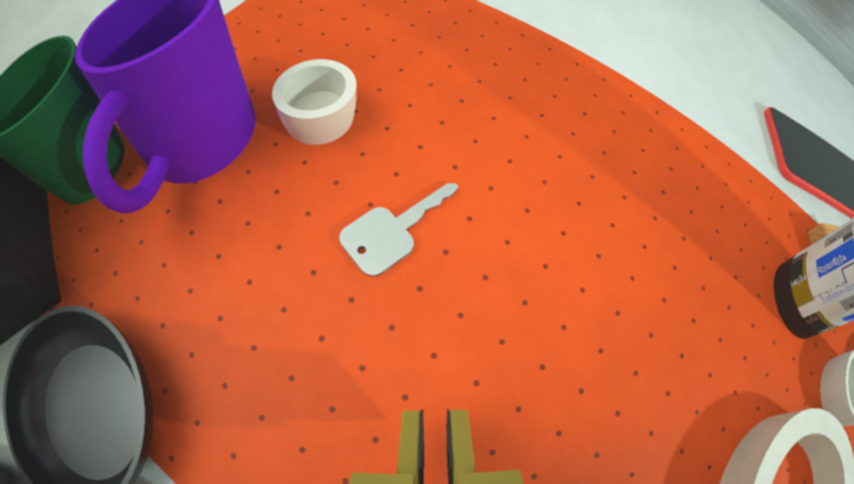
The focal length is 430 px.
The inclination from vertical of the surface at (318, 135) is 8°.
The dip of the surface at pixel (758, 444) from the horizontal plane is 90°.
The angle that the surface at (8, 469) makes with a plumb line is 3°.
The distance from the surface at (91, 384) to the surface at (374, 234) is 149 mm.
